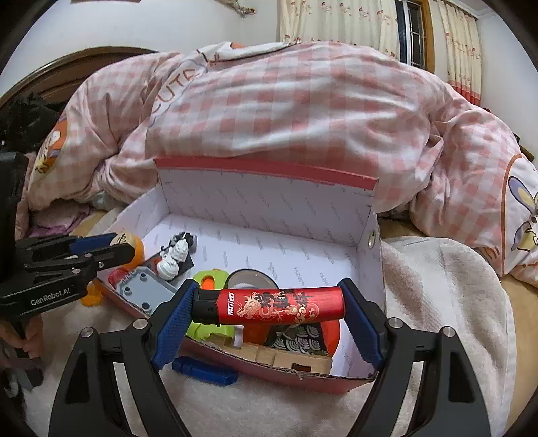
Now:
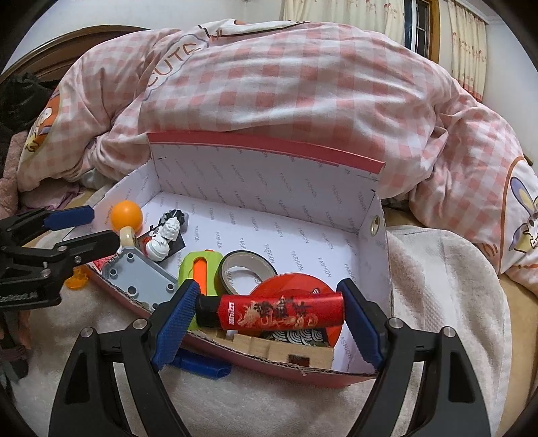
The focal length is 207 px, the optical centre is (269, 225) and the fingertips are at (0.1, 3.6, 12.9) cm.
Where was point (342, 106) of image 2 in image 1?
[334, 127]
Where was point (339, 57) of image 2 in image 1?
[330, 78]
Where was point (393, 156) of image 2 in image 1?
[387, 171]
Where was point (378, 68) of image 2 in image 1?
[368, 85]
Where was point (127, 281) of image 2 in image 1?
[141, 298]
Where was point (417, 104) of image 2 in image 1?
[409, 116]
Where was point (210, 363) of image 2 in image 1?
[218, 371]
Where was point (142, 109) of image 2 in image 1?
[148, 135]
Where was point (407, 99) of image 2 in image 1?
[398, 113]
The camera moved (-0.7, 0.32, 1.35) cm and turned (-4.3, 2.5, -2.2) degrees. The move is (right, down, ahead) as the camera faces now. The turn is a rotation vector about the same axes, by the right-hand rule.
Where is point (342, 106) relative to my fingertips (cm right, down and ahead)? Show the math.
Match in image 1: (334, 127)
Lens distortion: too large to triangulate
Estimated depth ≈ 15.4 cm
Right of the camera ≈ 6.5 cm
Down from the camera ≈ -10.7 cm
Offset = (right, down, depth) − fingertips = (6.5, -10.7, 15.4) − (0.1, 3.6, 12.9) = (6.4, -14.3, 2.5) cm
Between the fingers? no
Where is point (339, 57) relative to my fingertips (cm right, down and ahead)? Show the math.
Match in image 1: (330, 78)
Lens distortion: too large to triangulate
Estimated depth ≈ 14.4 cm
Right of the camera ≈ 6.9 cm
Down from the camera ≈ -16.5 cm
Offset = (right, down, depth) − fingertips = (6.9, -16.5, 14.4) − (0.1, 3.6, 12.9) = (6.8, -20.1, 1.5) cm
Between the fingers? no
